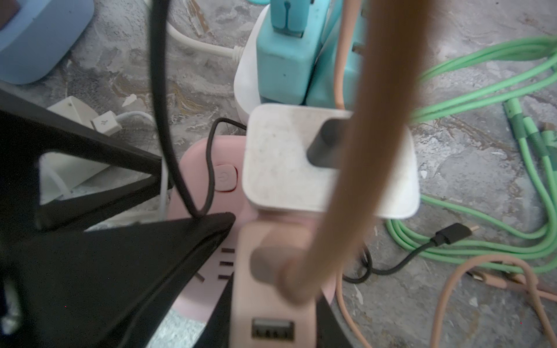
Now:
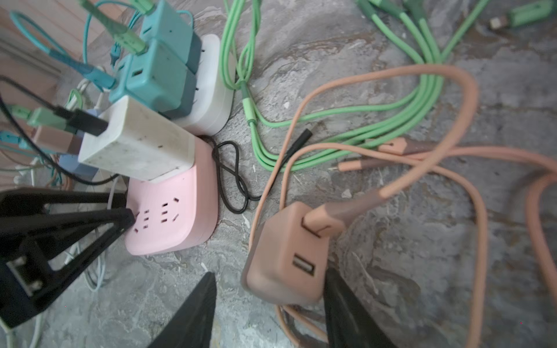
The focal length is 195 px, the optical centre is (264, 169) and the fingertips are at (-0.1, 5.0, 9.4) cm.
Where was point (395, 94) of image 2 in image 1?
[523, 224]
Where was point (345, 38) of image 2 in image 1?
[490, 140]
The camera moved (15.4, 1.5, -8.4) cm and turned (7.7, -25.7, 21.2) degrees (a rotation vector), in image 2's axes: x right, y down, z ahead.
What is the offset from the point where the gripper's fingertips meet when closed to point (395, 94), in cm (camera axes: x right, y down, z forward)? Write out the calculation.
Same point in image 1: (523, 224)
Lens distortion: small
Without the rotation = (523, 224) rotated by (-7.7, 25.7, -21.2) degrees = (1313, 45)
Shift in x = 1313 - 395 = 918 px
Pixels from centre = 1313 - 264 = 1049 px
Depth = (focal length · move right - pixels from centre · move ahead) / shift = (195 · 15.4 - 1049 · (-8.4)) / 918 = (3003 - (-8811.6)) / 918 = 11814.6 / 918 = 12.9 cm
Right of the camera ≈ 8.7 cm
Down from the camera ≈ -4.7 cm
From the fingertips = (right, down, depth) - fingertips = (8.7, -4.7, 12.9) - (-0.1, 5.0, 9.4) = (8.8, -9.7, 3.5) cm
If I closed now, would that point be between the fingertips? no
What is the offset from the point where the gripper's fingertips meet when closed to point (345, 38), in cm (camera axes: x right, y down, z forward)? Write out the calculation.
Same point in image 1: (490, 140)
Lens distortion: small
Without the rotation = (490, 140) rotated by (-7.7, 25.7, -21.2) degrees = (840, -54)
Shift in x = 840 - 345 = 495 px
Pixels from centre = 840 - 264 = 576 px
Depth = (focal length · move right - pixels from centre · move ahead) / shift = (195 · 15.4 - 576 · (-8.4)) / 495 = (3003 - (-4838.4)) / 495 = 7841.4 / 495 = 15.8 cm
Right of the camera ≈ 6.5 cm
Down from the camera ≈ -10.0 cm
From the fingertips = (right, down, depth) - fingertips = (6.5, -10.0, 15.8) - (-0.1, 5.0, 9.4) = (6.6, -15.0, 6.4) cm
If I closed now, would that point be between the fingertips? no
